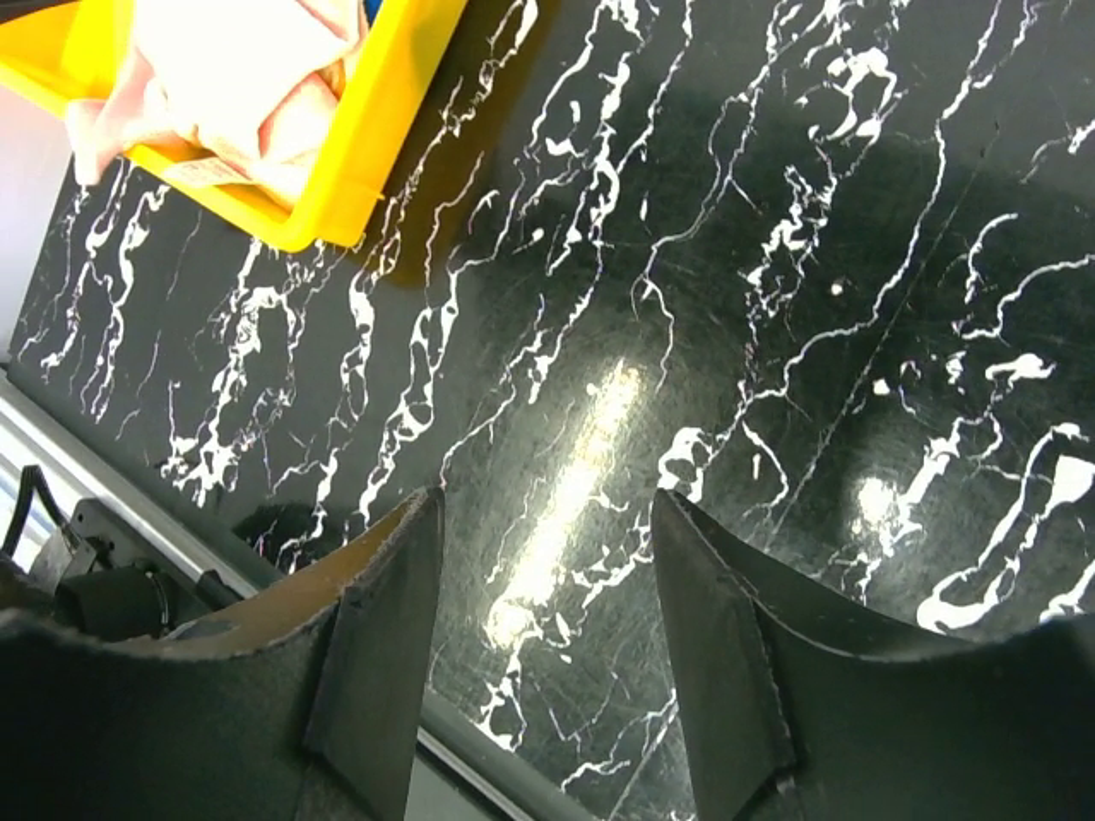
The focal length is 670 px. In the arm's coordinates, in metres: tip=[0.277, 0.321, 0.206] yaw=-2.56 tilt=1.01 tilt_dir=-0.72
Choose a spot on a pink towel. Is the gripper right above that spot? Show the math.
Pink towel: at (223, 76)
Spot straight below the gripper: (710, 487)
Offset right in the picture ≈ -0.251 m
Offset up in the picture ≈ 0.232 m
Picture right, in the arm's axes = (cos(yaw), sin(yaw)) = (cos(-2.56), sin(-2.56)) = (-0.836, -0.549)
Picture up, in the arm's axes = (-sin(yaw), cos(yaw)) = (0.549, -0.836)
Move = offset right · picture right + offset up · picture up = -0.251 · (-0.836, -0.549) + 0.232 · (0.549, -0.836) = (0.337, -0.056) m
Target = tip + move = (0.277, 0.321) + (0.337, -0.056) = (0.614, 0.265) m
Distance to move = √(0.337² + (-0.056)²) = 0.342 m
Lined up (within 0.02 m)? 0.342 ≥ 0.02, so no
